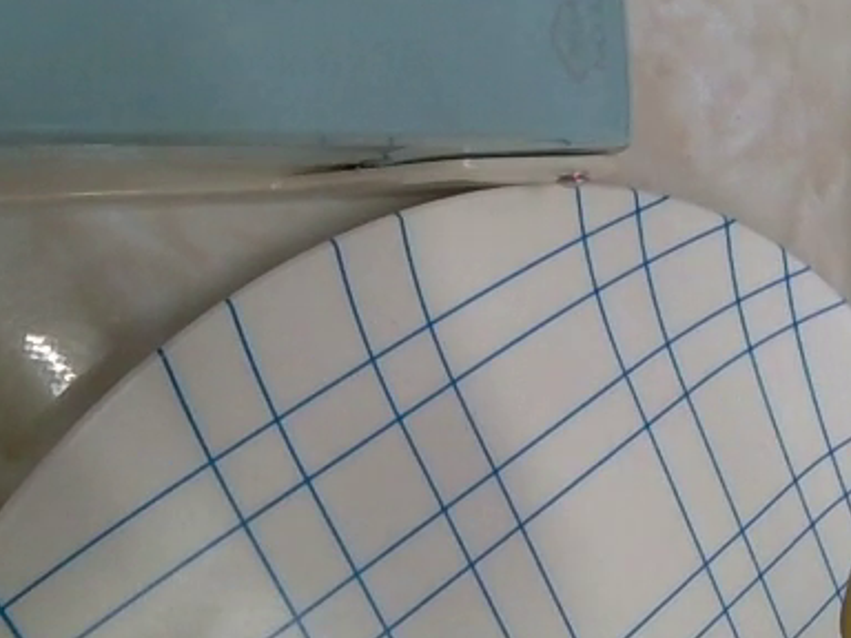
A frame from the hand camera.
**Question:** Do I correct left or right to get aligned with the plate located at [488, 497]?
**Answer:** right

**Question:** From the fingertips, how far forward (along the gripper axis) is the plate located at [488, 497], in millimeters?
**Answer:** 62

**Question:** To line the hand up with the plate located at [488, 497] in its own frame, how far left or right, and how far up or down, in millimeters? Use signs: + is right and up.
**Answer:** [15, -43]

